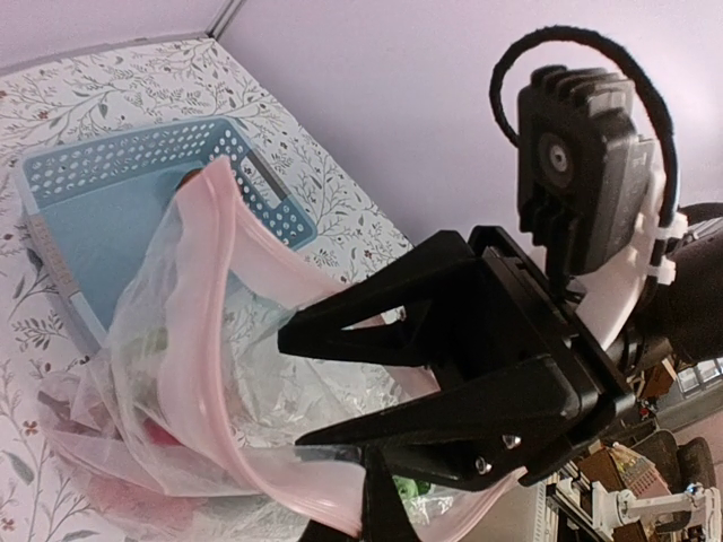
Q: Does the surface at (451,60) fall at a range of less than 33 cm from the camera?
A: Nope.
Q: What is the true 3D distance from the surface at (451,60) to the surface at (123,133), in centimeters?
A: ~58.2 cm.
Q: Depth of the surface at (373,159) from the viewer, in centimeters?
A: ~80.8 cm.
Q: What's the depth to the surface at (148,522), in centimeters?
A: ~24.0 cm.
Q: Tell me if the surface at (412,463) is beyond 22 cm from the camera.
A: Nope.
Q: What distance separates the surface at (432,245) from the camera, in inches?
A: ~5.9 in.
